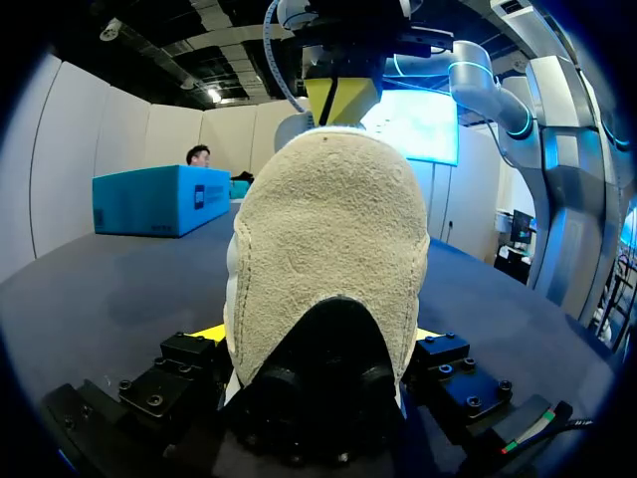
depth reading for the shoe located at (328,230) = 6 centimeters.
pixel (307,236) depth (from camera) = 6 centimeters.
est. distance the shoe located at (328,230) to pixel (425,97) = 194 centimeters.
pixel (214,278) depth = 22 centimeters.
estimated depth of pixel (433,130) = 131 centimeters.
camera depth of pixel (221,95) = 406 centimeters.
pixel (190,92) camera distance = 345 centimeters.
